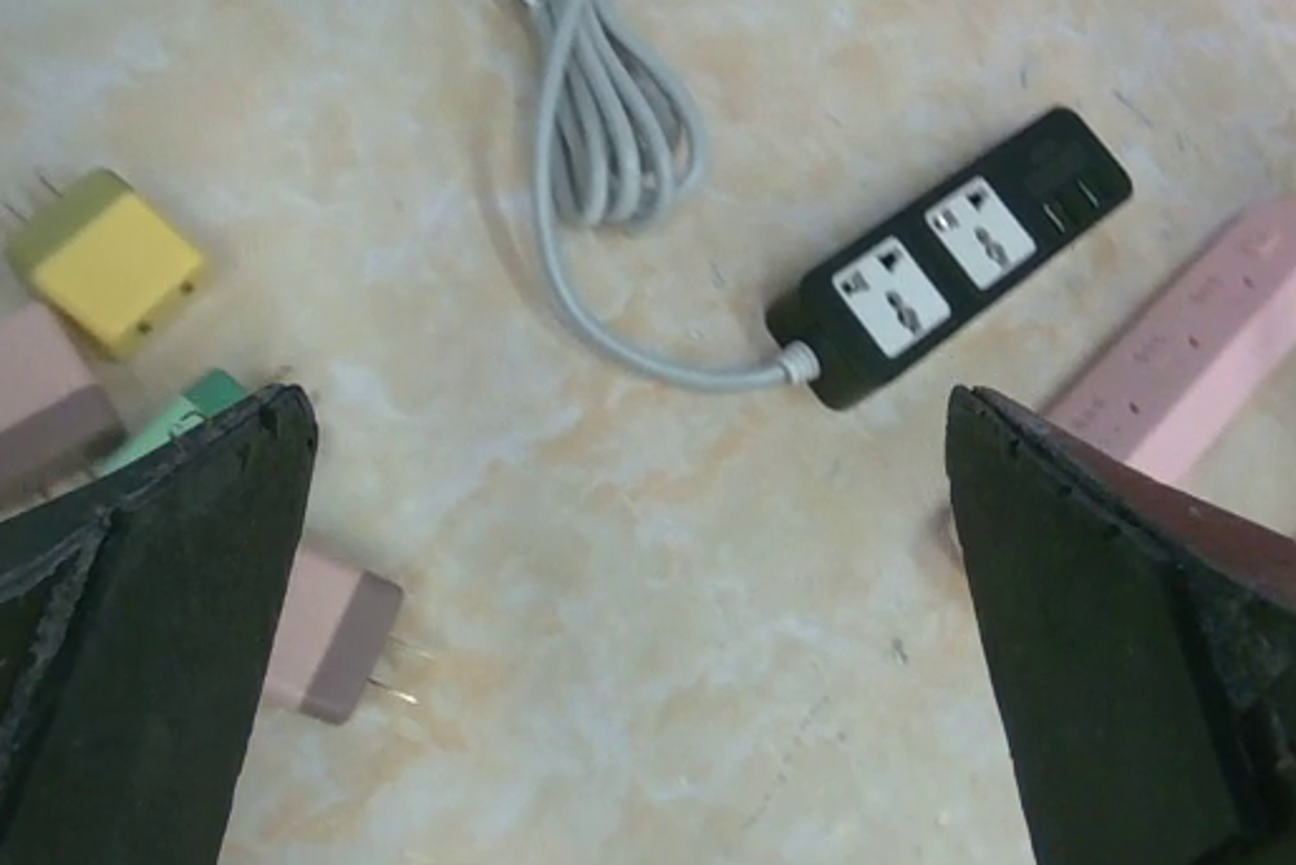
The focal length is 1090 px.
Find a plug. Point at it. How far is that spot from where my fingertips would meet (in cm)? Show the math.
Where the fingertips would meet: pixel (625, 417), depth ~ 14.9 cm
Plug: pixel (924, 273), depth ~ 39.4 cm
Forward = object depth - fingertip depth = 39.4 - 14.9 = 24.5 cm
Right of the fingertips ~ 10.8 cm
Down from the fingertips ~ -2.0 cm
Distance = sqrt(forward**2 + right**2 + down**2) = sqrt(24.5**2 + 10.8**2 + (-2.0)**2) = 26.8 cm
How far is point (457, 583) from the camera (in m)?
0.342
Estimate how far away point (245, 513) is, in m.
0.123
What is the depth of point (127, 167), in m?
0.364
